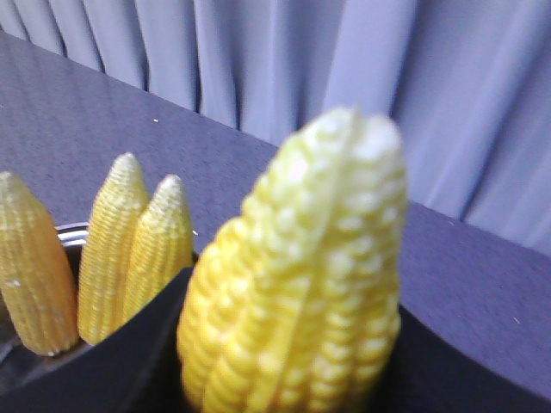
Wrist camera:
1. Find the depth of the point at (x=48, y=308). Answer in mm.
334
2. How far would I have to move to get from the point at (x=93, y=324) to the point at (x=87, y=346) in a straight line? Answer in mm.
44
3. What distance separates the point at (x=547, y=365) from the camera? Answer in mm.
426
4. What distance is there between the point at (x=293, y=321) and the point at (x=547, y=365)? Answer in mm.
475
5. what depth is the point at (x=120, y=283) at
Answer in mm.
330
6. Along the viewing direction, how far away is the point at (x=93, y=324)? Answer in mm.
344
